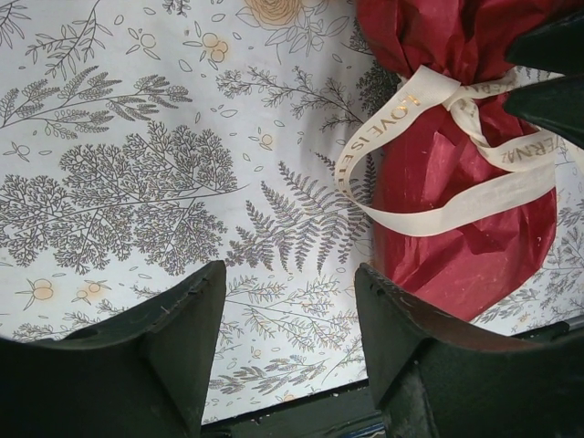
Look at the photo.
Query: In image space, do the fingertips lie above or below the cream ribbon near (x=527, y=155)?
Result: Below.
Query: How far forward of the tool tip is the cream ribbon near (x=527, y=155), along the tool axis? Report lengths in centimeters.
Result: 10.3 cm.
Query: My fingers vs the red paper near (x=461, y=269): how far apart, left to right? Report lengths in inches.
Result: Right by 4.9 in.
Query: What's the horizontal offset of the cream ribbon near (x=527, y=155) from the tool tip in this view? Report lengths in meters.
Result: Right by 0.156 m.
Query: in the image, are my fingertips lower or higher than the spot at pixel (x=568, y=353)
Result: Higher.
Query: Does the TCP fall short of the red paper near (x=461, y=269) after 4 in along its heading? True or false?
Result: False.
